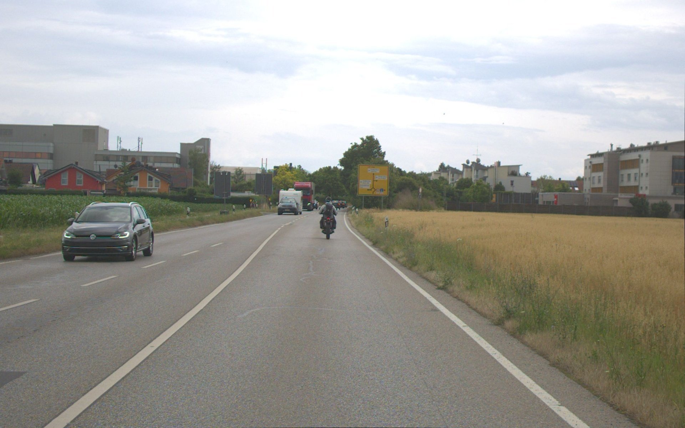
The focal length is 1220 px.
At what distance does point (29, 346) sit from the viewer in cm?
1273

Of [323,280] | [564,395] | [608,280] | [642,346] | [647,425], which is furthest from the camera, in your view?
[323,280]

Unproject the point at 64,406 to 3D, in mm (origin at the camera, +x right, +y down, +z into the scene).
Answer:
(-2073, 1465, 9171)

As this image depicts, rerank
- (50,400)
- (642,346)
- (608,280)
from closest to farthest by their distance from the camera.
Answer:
1. (50,400)
2. (642,346)
3. (608,280)

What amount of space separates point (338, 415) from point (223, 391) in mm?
1424

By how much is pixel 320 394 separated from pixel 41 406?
7.39 ft

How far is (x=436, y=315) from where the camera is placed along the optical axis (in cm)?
1768

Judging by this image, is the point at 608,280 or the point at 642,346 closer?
the point at 642,346

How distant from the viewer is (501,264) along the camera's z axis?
25.7 meters

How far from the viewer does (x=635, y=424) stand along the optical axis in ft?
29.2

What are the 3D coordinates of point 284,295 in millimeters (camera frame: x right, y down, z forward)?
(-937, 1445, 20609)

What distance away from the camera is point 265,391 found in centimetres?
1010

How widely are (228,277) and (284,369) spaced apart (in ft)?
45.6

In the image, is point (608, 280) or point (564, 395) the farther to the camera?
point (608, 280)

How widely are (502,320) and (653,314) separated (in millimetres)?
2894

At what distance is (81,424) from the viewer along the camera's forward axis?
8404mm

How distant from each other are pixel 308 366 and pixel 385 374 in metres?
0.78

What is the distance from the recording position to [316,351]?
12.9 m

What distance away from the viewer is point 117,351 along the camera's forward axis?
12409 mm

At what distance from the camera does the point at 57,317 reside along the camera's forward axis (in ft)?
51.9

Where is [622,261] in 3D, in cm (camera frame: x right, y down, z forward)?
(453, 82, 1961)

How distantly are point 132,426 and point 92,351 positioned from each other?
4149 millimetres

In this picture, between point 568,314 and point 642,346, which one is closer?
point 642,346
